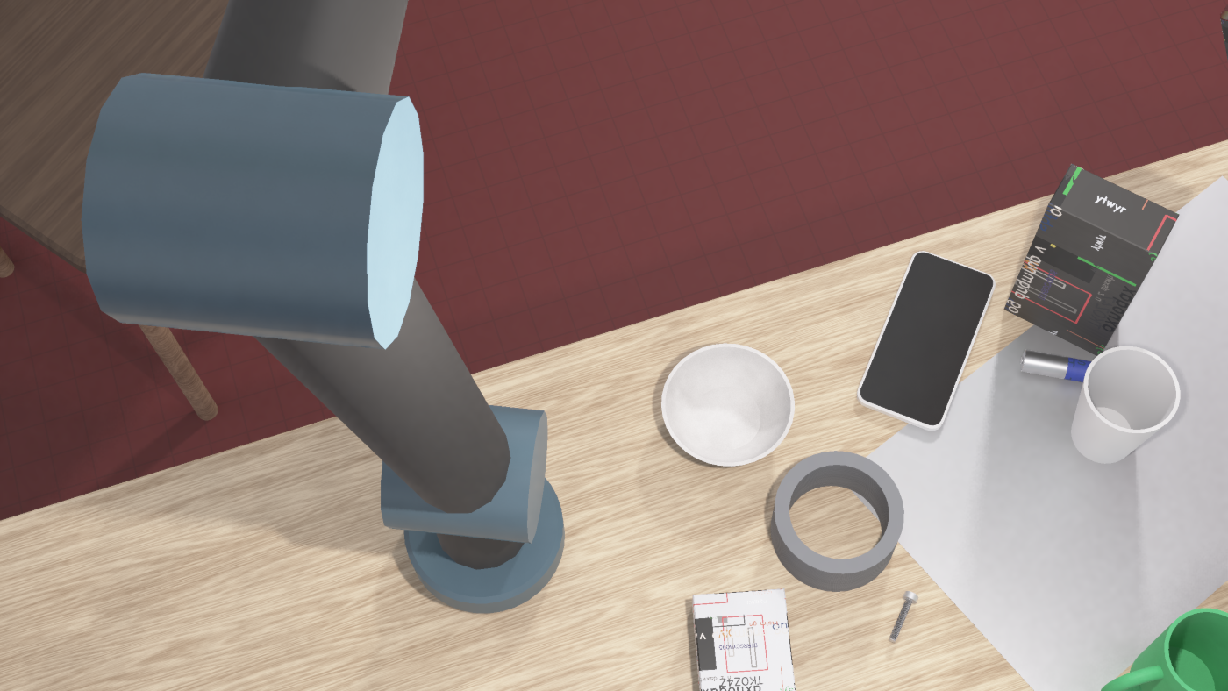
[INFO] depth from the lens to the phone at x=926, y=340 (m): 1.38
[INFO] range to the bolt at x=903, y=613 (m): 1.29
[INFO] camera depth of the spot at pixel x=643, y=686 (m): 1.28
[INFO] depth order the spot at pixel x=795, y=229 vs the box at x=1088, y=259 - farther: spot at pixel x=795, y=229
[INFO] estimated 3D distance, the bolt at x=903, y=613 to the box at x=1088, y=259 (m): 0.30
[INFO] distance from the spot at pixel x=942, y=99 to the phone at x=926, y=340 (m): 1.14
